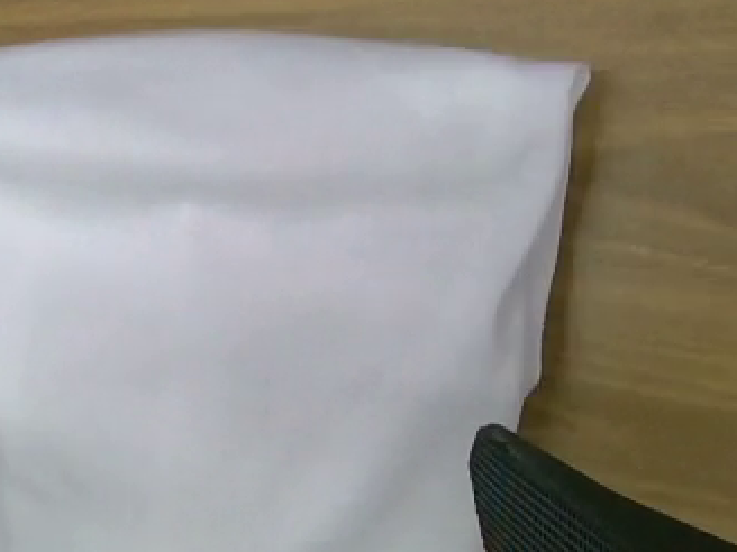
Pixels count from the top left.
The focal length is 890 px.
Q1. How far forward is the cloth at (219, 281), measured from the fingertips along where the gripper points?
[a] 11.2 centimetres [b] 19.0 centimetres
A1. [a]

